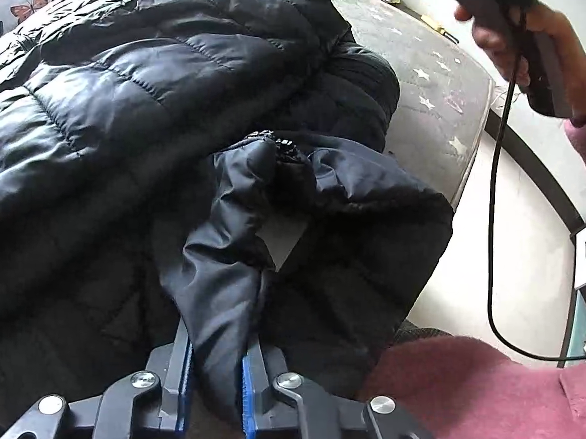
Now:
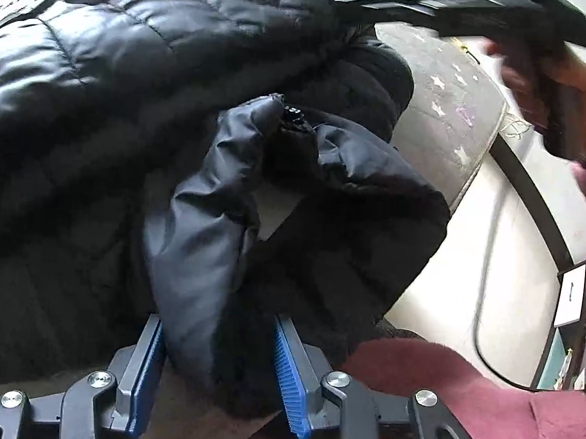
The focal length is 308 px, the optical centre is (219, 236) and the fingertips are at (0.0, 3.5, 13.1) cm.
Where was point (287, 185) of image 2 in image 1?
[292, 210]
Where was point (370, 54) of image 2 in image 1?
[351, 62]
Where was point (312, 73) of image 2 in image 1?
[298, 94]
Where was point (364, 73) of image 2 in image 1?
[349, 84]
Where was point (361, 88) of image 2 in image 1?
[347, 99]
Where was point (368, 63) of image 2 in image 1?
[351, 72]
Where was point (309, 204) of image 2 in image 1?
[316, 226]
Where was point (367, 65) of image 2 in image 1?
[350, 74]
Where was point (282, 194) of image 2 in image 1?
[288, 220]
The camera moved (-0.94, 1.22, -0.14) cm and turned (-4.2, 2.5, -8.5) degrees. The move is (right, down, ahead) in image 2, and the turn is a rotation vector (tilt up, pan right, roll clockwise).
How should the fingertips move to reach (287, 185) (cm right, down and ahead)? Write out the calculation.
Match in image 1: (292, 210)
Lens distortion: too large to triangulate
Depth ≈ 18.8 cm
Right of the camera ≈ 4.3 cm
Down from the camera ≈ -3.2 cm
From the fingertips = (right, down, depth) − fingertips = (4.3, -3.2, 18.8) − (0.0, 3.5, 13.1) = (4.3, -6.7, 5.7) cm
Is that point where the fingertips would close? no
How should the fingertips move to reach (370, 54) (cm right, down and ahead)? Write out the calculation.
Match in image 1: (351, 62)
Lens distortion: too large to triangulate
Depth ≈ 20.6 cm
Right of the camera ≈ 12.9 cm
Down from the camera ≈ -15.7 cm
From the fingertips = (right, down, depth) − fingertips = (12.9, -15.7, 20.6) − (0.0, 3.5, 13.1) = (12.9, -19.2, 7.5) cm
Is that point where the fingertips would close? no
